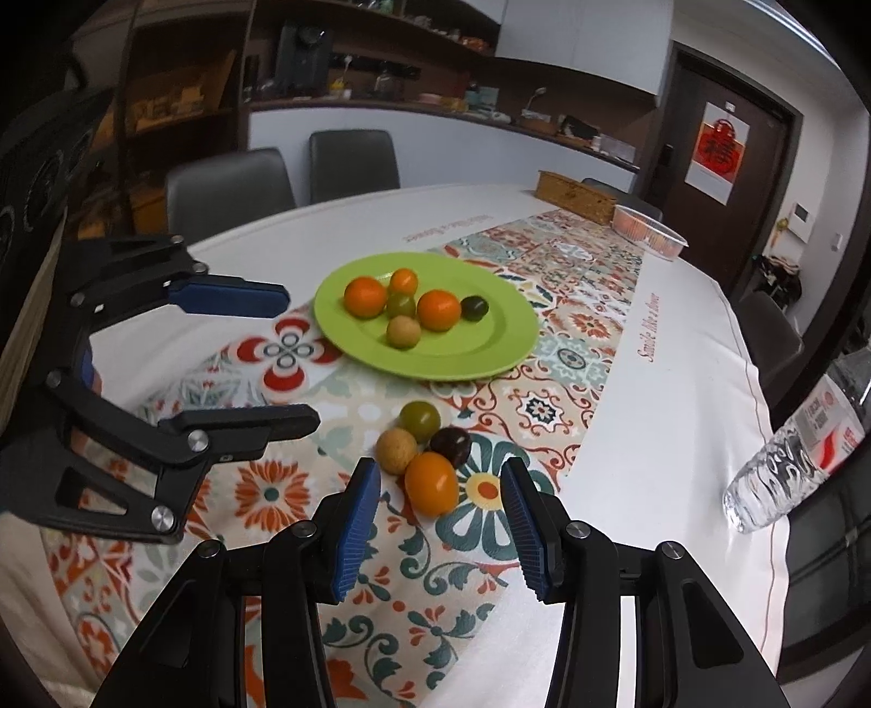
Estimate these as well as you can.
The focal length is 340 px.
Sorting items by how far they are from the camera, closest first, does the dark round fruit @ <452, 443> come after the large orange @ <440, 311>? no
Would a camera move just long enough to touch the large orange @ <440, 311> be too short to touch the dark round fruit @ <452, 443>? no
